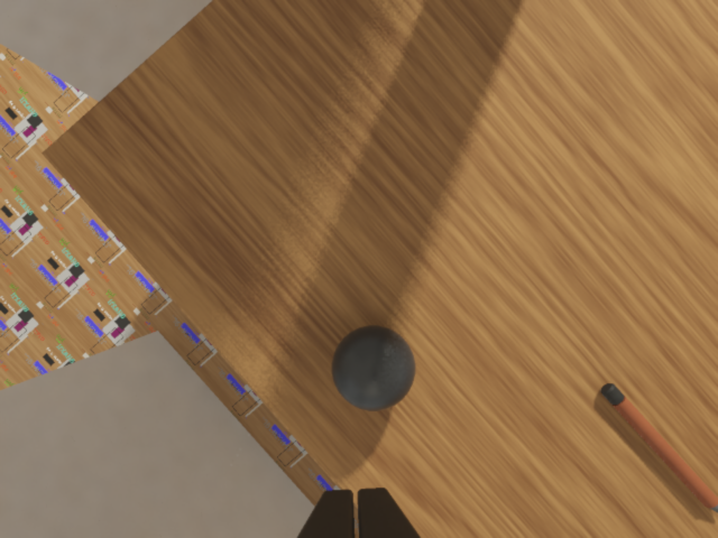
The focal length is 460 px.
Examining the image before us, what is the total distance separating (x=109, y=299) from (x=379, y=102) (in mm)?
977

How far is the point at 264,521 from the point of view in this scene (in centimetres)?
83.8

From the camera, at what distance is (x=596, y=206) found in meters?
0.251

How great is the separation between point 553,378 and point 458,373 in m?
0.053

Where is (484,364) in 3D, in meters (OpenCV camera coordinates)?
(0.070, 0.054, 0.254)

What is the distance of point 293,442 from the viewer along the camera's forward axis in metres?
1.035

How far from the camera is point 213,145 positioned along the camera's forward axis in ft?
0.820

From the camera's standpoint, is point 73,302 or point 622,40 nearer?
point 622,40

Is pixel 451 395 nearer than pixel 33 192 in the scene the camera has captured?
Yes

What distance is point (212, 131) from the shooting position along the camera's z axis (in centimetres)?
25.0

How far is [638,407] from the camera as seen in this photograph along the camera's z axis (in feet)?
0.836

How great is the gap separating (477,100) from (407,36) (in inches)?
2.03

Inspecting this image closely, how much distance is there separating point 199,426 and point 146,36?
69.3cm

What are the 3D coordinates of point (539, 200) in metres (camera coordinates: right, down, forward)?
(0.099, -0.038, 0.251)

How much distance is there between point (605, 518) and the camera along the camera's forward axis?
0.257 meters

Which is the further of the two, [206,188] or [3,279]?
[3,279]

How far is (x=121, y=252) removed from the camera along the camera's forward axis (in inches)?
40.20
